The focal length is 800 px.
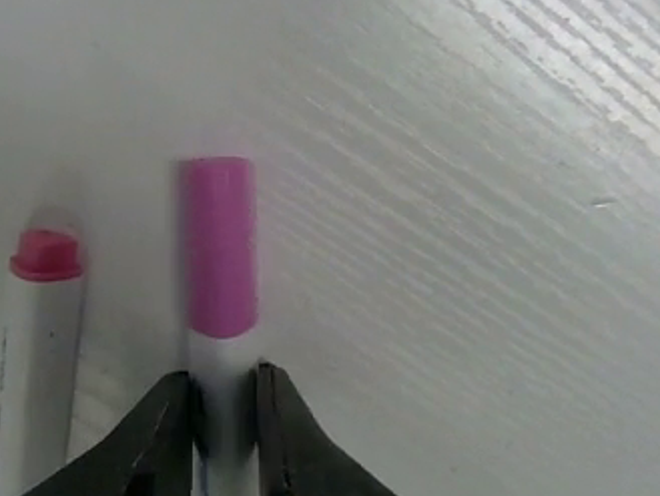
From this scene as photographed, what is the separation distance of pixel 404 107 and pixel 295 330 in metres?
0.04

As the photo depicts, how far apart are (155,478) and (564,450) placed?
0.09 meters

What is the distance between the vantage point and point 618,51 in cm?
14.4

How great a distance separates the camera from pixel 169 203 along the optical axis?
0.459ft

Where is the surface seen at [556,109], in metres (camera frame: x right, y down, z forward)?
(0.039, -0.024, 0.145)

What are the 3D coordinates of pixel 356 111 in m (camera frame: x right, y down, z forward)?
(0.004, -0.024, 0.141)

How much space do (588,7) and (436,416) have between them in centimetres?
7.8

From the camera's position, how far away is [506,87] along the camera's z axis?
0.469 ft

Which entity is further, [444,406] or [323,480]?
[444,406]

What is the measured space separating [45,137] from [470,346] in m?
0.09

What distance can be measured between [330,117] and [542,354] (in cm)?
6.0

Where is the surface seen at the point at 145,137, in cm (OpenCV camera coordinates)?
(-3.2, -1.9, 13.8)

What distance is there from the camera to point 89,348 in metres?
0.14

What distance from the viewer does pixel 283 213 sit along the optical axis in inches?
5.63

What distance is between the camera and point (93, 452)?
0.325ft

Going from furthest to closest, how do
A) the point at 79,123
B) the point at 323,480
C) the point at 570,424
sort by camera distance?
the point at 570,424, the point at 79,123, the point at 323,480

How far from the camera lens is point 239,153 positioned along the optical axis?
0.14 m

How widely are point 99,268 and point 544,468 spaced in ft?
0.31

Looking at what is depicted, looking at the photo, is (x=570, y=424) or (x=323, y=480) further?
(x=570, y=424)

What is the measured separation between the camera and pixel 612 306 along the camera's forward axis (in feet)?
0.50

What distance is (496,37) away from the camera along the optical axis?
0.463ft

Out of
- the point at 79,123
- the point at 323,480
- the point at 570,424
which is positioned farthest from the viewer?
the point at 570,424
